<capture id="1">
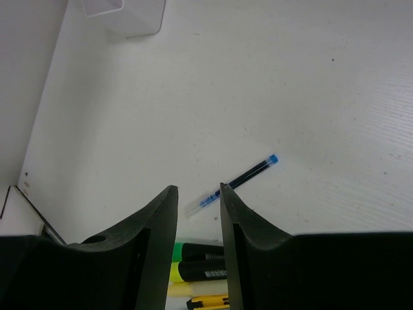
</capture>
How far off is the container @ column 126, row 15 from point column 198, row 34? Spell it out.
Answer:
Ten centimetres.
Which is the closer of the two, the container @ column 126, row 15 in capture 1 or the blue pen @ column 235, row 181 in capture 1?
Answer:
The blue pen.
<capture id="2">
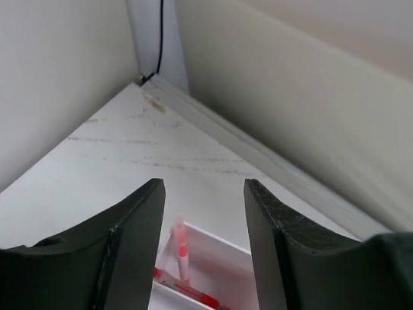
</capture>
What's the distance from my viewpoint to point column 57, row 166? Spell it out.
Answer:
Thirty-nine centimetres.
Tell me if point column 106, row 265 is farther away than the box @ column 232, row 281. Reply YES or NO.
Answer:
NO.
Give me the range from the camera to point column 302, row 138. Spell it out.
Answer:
Forty-three centimetres.
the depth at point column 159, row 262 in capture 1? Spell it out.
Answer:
Nine centimetres.
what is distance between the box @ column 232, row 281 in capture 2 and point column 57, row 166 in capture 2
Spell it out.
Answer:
Twenty-six centimetres.
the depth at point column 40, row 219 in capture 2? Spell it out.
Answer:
Thirty-six centimetres.
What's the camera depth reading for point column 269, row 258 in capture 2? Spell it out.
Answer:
Nine centimetres.
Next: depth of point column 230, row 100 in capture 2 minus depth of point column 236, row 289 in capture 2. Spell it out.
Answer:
Nineteen centimetres.
